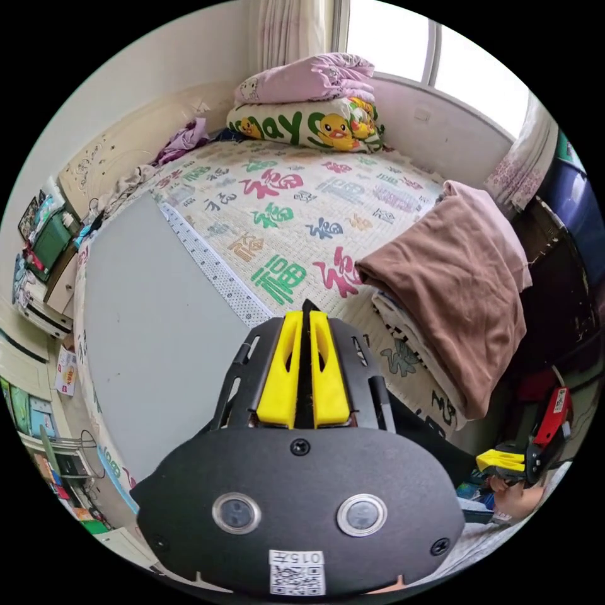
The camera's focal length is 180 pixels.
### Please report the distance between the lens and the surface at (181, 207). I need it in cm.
57.8

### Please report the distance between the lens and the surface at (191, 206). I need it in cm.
57.3

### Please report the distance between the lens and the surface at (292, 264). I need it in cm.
44.2

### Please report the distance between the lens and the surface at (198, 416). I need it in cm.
28.3

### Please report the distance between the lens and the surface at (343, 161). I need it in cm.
76.0

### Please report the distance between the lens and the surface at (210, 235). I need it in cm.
49.0

